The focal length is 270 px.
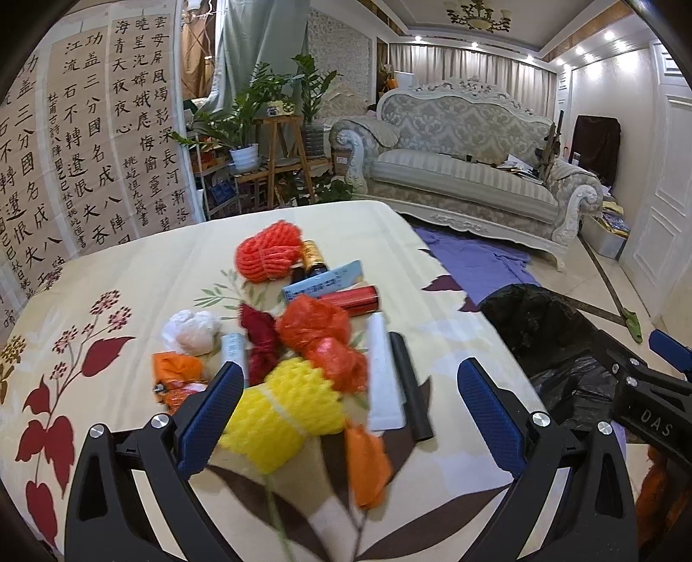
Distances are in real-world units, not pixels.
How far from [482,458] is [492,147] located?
2.219 metres

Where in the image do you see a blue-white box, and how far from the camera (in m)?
(322, 281), 0.240 m

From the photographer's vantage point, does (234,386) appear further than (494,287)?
No

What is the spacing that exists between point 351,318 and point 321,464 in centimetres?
12.4

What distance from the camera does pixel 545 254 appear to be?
1.486 m

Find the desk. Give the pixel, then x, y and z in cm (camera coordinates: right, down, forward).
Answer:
(130,268), at (-32.8, -3.3, 29.7)

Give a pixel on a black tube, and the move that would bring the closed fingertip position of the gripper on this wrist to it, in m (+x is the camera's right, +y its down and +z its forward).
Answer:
[411, 385], offset (0.042, 0.028, 0.035)

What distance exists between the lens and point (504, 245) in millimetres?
1552

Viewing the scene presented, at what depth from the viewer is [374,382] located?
0.168 m

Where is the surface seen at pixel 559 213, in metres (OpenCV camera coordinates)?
(1.300, -0.477, 1.214)

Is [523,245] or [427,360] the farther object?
[523,245]

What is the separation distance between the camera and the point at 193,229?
37.9cm

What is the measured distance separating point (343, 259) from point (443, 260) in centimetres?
123.4

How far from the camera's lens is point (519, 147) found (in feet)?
5.074

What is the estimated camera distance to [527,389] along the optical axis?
16.0 centimetres

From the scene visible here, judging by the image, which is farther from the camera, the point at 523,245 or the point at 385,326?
the point at 523,245

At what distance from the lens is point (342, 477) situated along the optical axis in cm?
12.5

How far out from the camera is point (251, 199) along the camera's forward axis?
5.152ft

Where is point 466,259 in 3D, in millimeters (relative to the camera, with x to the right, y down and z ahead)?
(675, -181, 1415)

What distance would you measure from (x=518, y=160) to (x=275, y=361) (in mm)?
2161
